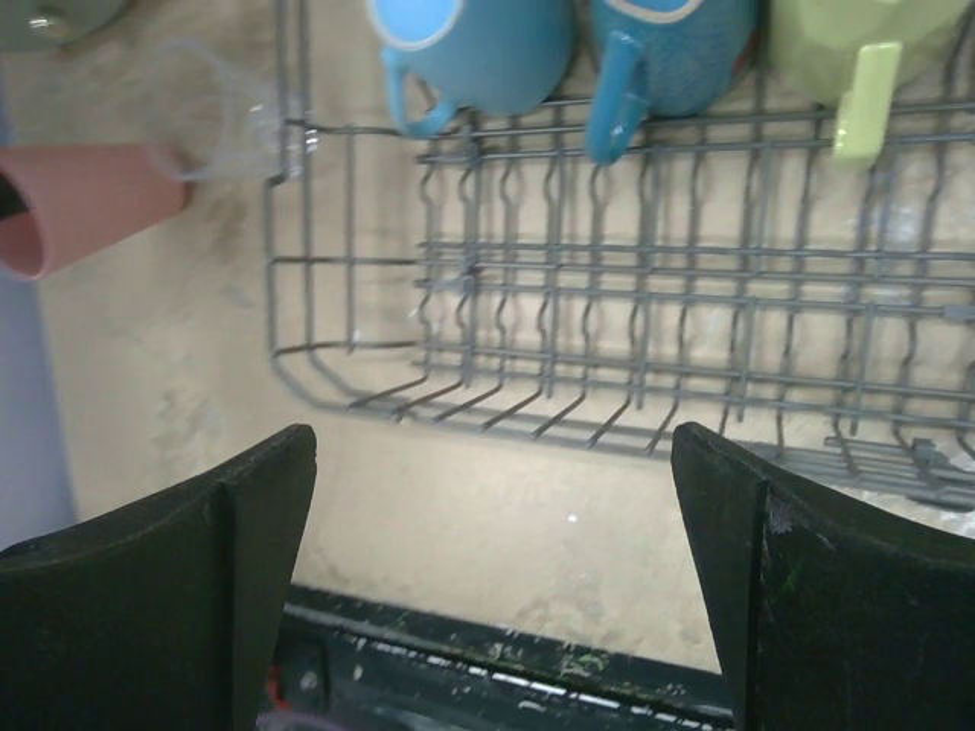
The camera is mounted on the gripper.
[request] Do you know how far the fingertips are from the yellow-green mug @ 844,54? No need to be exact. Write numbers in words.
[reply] twenty-two centimetres
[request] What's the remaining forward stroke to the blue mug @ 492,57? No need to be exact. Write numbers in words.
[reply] twenty-three centimetres
